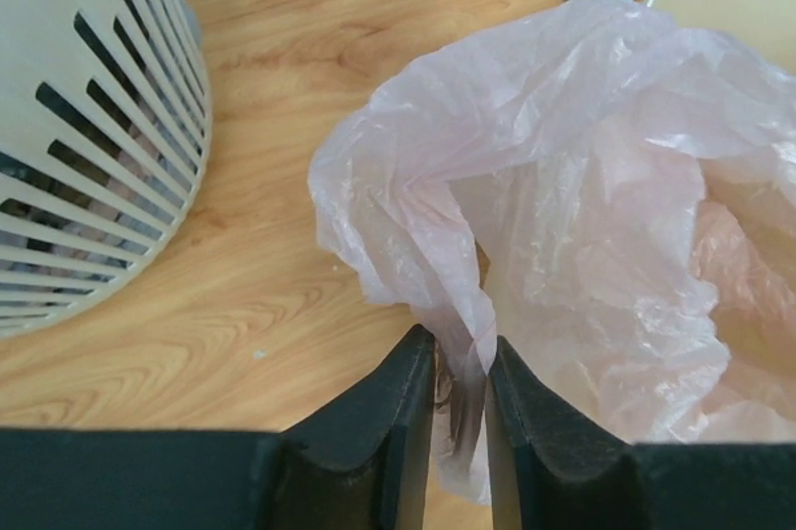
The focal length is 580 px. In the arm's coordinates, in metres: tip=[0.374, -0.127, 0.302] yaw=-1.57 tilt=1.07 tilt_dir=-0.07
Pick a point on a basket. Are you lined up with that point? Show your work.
Basket: pixel (49, 102)
Where the gripper would land if it went straight down: (458, 338)
Offset right in the image ≈ -0.142 m
Offset up in the image ≈ 0.083 m
Image right, in the arm's axes = (cos(yaw), sin(yaw)) = (cos(-1.57), sin(-1.57)) = (0.001, -1.000)
Image up, in the arm's axes = (-sin(yaw), cos(yaw)) = (1.000, 0.001)
Move = offset right × image right + offset up × image up = -0.142 × (0.001, -1.000) + 0.083 × (1.000, 0.001) = (0.083, 0.142) m
Target = tip + move = (0.374, -0.127) + (0.083, 0.142) = (0.457, 0.015) m
Length of the move = √(0.083² + 0.142²) = 0.164 m
Lined up (within 0.02 m)? 0.164 ≥ 0.02, so no
